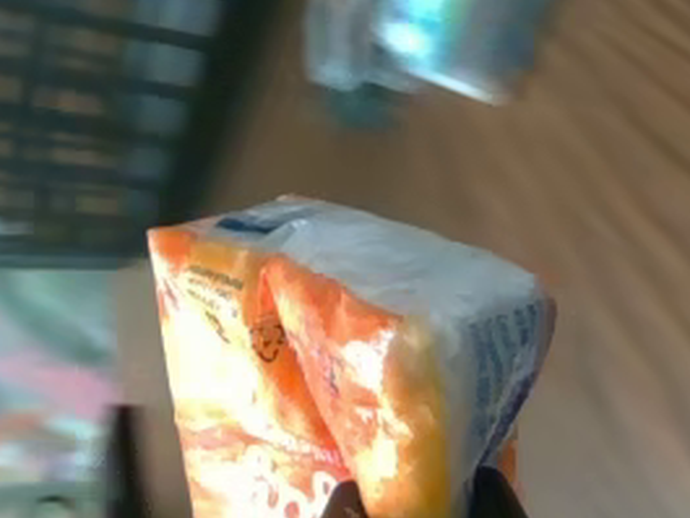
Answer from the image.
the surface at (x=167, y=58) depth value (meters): 0.51
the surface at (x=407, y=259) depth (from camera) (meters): 0.10
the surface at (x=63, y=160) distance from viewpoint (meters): 0.54
